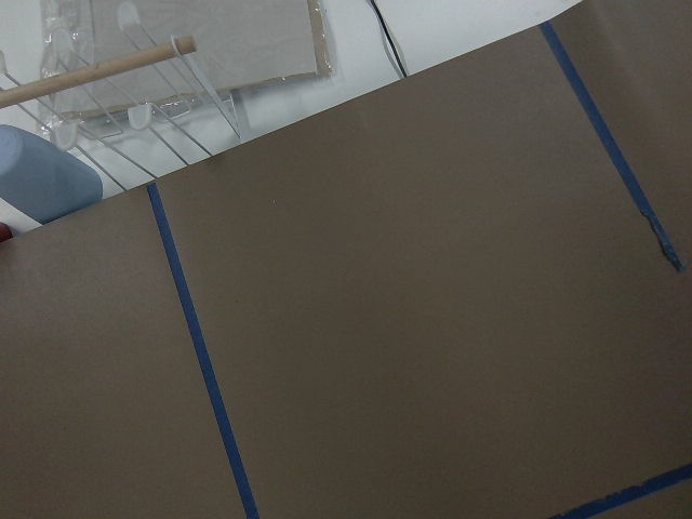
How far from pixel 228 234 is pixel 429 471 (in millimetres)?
272

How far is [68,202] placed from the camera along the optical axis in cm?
50.1

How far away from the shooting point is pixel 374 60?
0.598m

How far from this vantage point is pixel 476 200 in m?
0.448

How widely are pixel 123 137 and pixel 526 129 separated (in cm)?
45.5

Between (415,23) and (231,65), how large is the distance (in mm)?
226

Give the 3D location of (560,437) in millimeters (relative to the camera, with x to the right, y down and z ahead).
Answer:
(172, 141, 404)

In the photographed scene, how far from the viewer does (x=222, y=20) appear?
608 millimetres

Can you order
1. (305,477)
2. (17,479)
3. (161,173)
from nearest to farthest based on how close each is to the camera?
(305,477)
(17,479)
(161,173)

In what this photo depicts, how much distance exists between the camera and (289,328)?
44.6 cm

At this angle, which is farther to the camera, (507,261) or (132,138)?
(132,138)

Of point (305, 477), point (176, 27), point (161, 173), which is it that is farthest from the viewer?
point (176, 27)

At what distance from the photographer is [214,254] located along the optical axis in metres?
0.466

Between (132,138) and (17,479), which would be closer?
(17,479)

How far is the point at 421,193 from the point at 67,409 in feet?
1.232

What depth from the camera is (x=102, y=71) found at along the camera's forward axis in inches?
16.51

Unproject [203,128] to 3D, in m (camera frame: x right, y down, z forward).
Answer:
(-0.170, -0.160, 0.601)

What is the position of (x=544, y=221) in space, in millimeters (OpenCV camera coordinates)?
(172, -36, 437)

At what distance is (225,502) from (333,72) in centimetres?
47.2

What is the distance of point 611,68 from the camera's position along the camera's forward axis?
1.497ft

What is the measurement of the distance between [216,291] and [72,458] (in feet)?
0.638

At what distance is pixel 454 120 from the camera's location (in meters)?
0.464
